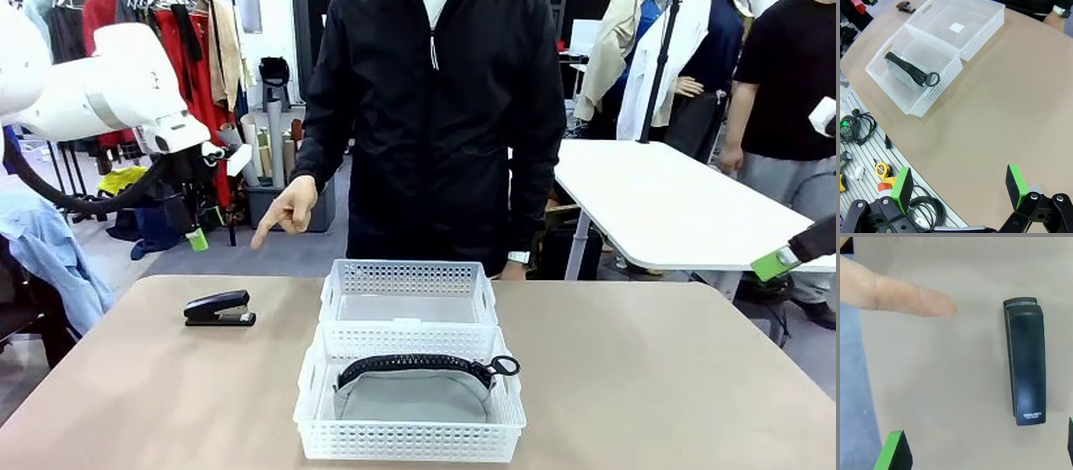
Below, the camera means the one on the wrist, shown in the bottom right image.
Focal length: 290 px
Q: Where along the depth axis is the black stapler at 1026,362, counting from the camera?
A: 23.3 centimetres
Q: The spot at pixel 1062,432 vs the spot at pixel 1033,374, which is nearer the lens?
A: the spot at pixel 1033,374
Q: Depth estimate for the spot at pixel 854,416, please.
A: 134.2 centimetres
